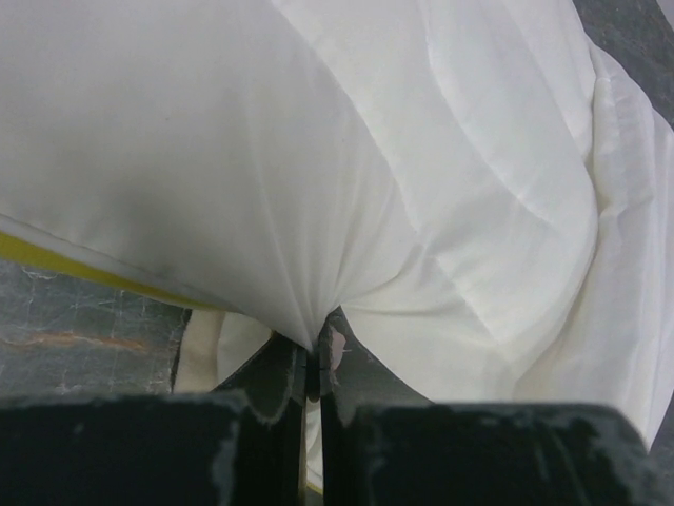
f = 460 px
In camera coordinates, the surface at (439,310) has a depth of 212 mm.
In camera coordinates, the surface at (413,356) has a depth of 198 mm.
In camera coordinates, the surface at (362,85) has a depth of 192 mm.
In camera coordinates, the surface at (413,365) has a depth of 198 mm.
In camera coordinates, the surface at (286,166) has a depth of 156 mm.
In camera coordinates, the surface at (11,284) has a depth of 200 mm.
